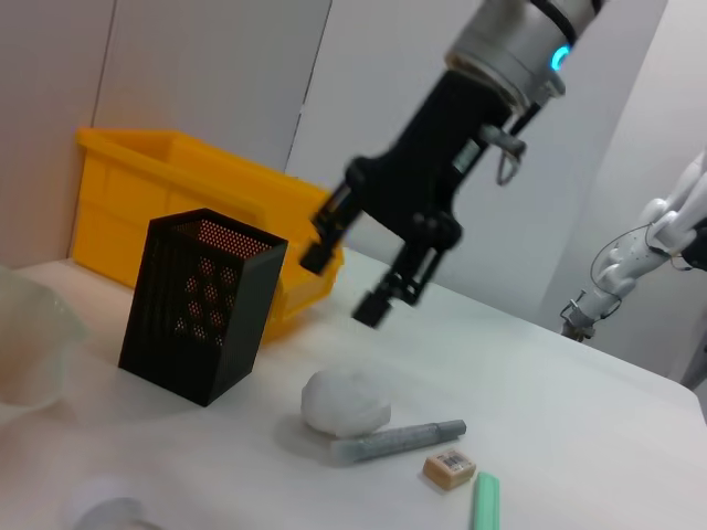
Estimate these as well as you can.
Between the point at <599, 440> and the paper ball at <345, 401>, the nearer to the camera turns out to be the paper ball at <345, 401>.
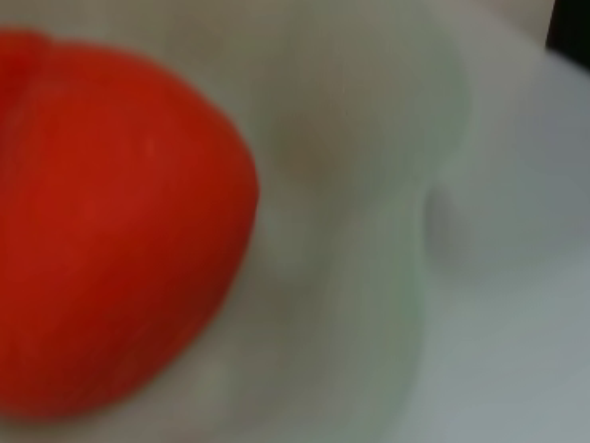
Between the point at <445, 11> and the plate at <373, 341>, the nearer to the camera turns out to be the plate at <373, 341>.
